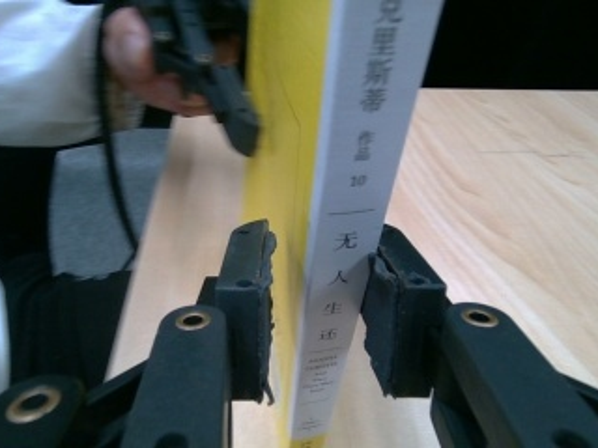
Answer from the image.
* **the surface at (486,226) camera range:** 12 inches
* **the surface at (0,112) distance from the surface at (199,350):** 13 inches
* **Distance (the surface at (486,226), the surface at (417,290)):** 10 inches
* **more remote of the surface at (199,350) and the surface at (71,208):** the surface at (71,208)
